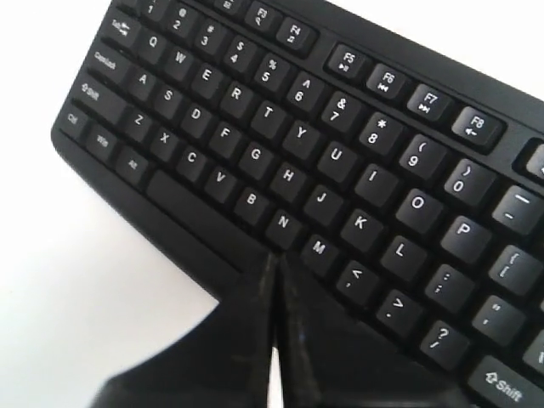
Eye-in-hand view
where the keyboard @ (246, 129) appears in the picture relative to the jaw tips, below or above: above
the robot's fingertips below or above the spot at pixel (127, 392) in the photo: above
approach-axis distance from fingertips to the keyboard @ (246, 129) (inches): 3.7
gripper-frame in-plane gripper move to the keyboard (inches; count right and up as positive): -0.5, 1.2
